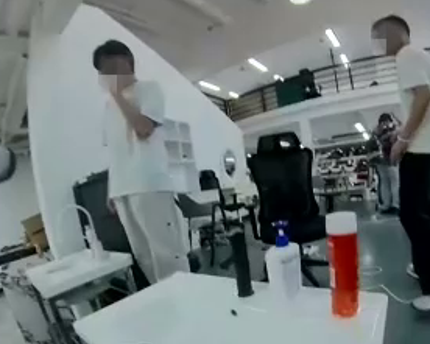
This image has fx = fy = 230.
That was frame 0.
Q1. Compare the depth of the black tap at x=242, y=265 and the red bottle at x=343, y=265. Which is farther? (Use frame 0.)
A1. the black tap

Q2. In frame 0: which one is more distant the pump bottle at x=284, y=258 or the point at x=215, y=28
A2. the point at x=215, y=28

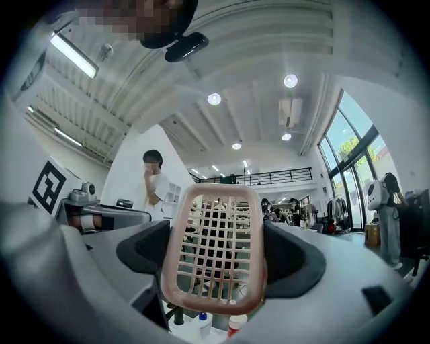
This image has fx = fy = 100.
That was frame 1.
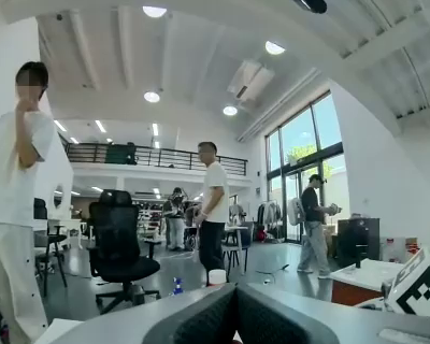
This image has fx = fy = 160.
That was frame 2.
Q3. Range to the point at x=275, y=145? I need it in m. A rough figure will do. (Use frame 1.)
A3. 6.0 m

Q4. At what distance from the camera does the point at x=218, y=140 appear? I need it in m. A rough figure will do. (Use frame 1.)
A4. 6.8 m

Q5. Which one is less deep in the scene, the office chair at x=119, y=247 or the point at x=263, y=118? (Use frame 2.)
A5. the office chair at x=119, y=247

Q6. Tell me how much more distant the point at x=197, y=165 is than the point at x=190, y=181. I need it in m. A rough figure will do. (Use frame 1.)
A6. 3.2 m

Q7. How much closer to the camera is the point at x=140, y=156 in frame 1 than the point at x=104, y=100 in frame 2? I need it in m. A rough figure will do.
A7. 4.1 m

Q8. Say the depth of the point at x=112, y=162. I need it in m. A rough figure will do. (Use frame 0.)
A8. 1.2 m

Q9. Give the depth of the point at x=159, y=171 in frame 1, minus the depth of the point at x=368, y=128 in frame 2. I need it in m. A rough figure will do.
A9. -1.4 m

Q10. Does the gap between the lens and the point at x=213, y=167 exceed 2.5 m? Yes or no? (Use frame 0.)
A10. yes

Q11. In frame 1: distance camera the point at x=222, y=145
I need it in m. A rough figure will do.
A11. 7.1 m

